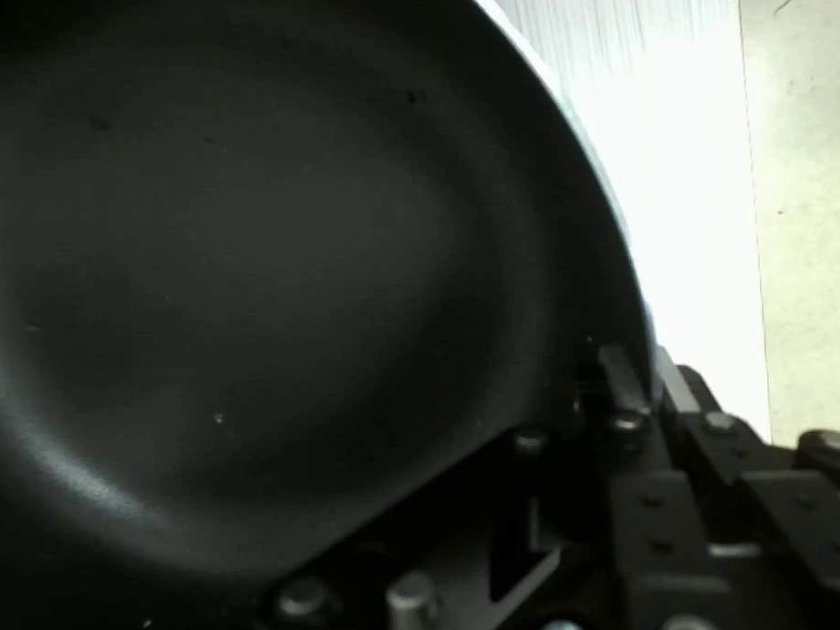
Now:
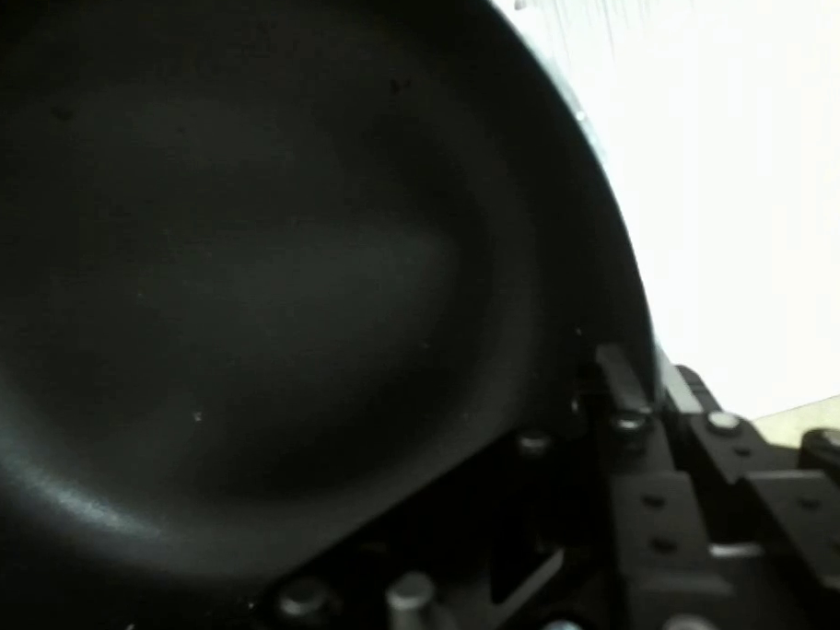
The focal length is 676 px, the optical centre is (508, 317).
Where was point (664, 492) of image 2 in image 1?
on the gripper
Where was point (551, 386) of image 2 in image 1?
moved
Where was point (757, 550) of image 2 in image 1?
on the gripper
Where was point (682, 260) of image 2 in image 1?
hidden
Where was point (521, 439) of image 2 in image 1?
on the gripper
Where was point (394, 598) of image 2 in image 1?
on the gripper
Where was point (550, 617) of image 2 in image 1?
on the gripper
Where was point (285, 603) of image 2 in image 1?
on the gripper
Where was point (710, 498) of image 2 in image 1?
on the gripper
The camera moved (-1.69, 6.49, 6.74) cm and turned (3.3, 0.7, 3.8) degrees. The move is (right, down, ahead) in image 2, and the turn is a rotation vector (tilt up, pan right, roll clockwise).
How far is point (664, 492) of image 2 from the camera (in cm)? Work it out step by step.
Match in image 1: it moves with the camera, so can't triangulate
Depth by eye ≈ 10.1 cm
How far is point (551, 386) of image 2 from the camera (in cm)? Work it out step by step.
Match in image 1: it moved, so can't triangulate
Depth by eye ≈ 18.6 cm
